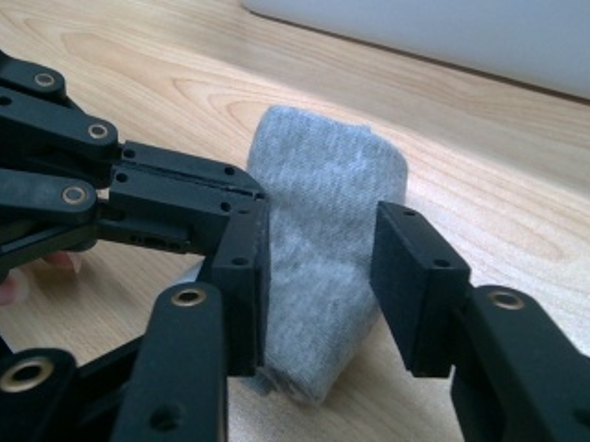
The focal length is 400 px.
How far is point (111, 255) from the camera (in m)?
0.16
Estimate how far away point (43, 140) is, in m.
0.11
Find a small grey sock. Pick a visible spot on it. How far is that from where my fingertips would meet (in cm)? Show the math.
Where the fingertips would meet: pixel (320, 244), depth ≈ 11.2 cm
Small grey sock: pixel (325, 168), depth ≈ 10.0 cm
Ahead = object depth - fingertip depth = 10.0 - 11.2 = -1.2 cm
Right of the fingertips ≈ 0.0 cm
Down from the fingertips ≈ -2.0 cm
Distance = √(ahead² + right² + down²) = √((-1.2)² + 0.0² + (-2.0)²) = 2.3 cm
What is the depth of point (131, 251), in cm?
16.0
